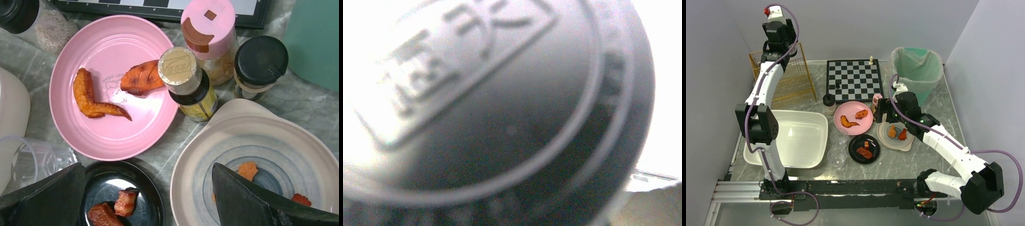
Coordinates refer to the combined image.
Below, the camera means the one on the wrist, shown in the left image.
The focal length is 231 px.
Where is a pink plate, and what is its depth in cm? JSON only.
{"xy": [110, 88], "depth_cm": 33.5}
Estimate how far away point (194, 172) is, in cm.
29.1
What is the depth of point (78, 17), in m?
0.36
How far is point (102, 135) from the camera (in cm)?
33.6
